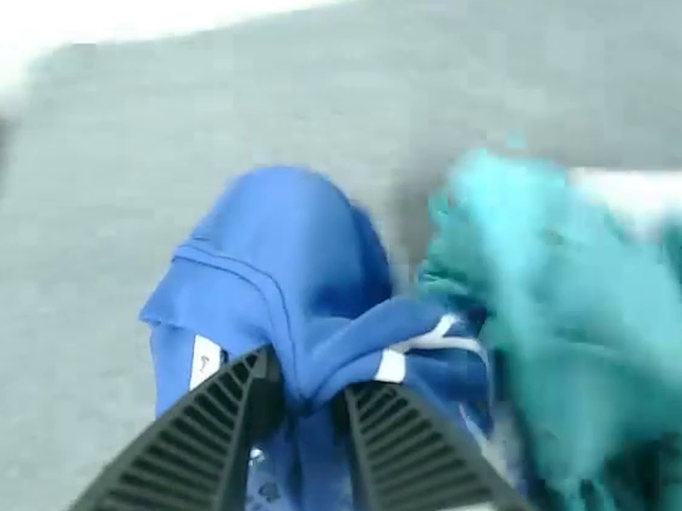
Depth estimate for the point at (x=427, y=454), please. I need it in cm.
9.2 cm
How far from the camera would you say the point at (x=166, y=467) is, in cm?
8.9 cm
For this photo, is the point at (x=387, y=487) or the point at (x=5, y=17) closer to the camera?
the point at (x=387, y=487)
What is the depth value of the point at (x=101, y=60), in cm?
46.8 cm
